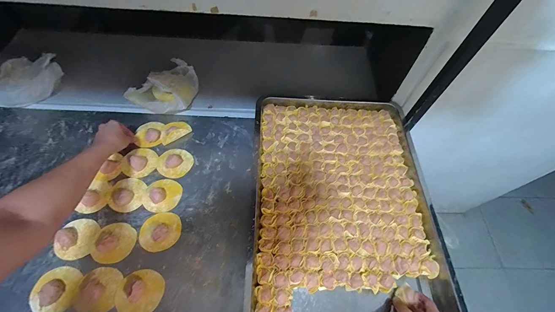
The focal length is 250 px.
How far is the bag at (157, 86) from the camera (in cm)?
66.4
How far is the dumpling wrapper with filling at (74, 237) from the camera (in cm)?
50.7
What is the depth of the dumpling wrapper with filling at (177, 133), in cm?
64.5
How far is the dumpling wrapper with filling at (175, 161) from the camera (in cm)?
60.3
